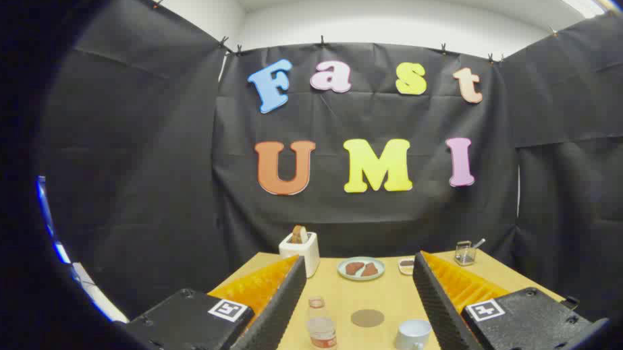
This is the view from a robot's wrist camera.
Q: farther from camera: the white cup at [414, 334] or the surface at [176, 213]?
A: surface at [176, 213]
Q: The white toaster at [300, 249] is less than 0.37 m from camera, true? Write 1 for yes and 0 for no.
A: 0
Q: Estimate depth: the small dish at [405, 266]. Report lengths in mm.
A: 760
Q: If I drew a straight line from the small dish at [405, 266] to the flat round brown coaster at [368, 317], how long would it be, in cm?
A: 37.6
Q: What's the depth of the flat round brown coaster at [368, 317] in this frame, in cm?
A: 46.7
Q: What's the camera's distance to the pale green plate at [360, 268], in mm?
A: 779
